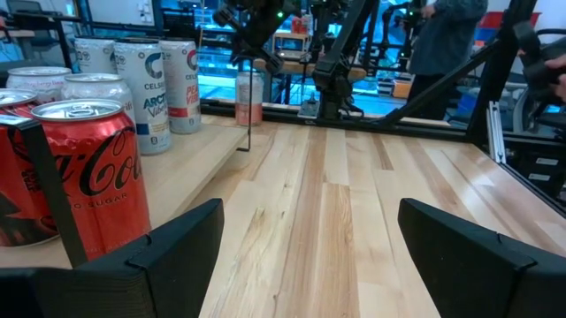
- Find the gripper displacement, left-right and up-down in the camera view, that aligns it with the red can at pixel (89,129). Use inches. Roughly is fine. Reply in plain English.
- 6 in to the left and 0 in up to line up with the red can at pixel (89,129).
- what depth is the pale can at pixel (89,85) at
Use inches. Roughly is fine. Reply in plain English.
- Somewhere near 11 in.
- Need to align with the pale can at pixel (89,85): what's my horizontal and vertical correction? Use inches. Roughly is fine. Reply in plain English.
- Slide 8 in to the left and 1 in up.
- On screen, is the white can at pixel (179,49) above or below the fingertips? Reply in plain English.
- The white can at pixel (179,49) appears above the fingertips in the picture.
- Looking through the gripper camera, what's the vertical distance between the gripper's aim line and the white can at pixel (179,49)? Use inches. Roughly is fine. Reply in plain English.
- Should be 3 in up.
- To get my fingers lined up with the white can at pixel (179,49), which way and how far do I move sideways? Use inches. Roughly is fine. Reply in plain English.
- From here, 7 in to the left.
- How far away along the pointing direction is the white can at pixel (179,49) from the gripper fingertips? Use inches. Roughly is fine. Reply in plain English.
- It's 14 in.
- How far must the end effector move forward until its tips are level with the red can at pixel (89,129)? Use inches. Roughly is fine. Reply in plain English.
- Around 4 in forward.
